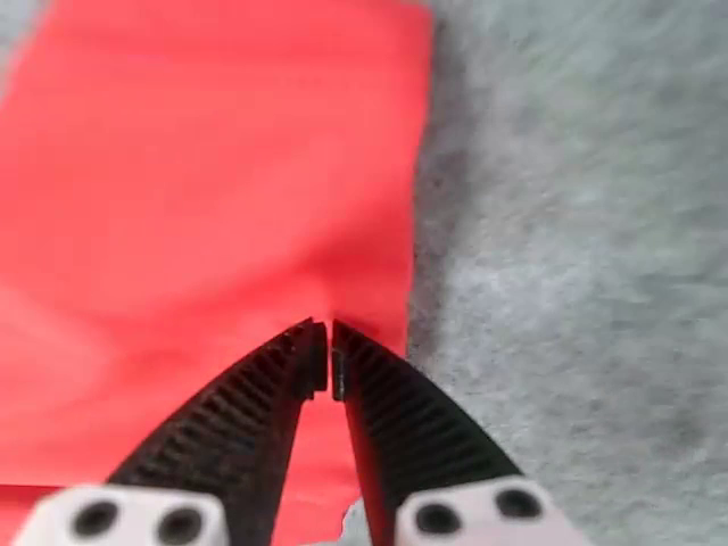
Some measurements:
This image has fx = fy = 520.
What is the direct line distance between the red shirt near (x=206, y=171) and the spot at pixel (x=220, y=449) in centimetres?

I get 6.3 cm.

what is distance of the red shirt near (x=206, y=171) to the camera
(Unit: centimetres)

12.0 cm, roughly.

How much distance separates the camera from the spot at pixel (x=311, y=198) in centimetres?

Estimated at 12.0 cm.

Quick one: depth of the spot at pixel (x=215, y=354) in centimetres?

The spot at pixel (x=215, y=354) sits about 15.4 cm away.

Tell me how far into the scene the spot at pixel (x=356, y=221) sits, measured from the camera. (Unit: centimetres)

12.3 cm from the camera.

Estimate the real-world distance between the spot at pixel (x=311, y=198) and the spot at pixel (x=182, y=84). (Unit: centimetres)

roughly 3.6 cm

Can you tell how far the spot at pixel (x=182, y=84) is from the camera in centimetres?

I'd estimate 10.8 cm.

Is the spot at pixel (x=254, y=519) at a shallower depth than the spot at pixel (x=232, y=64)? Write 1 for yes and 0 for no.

1

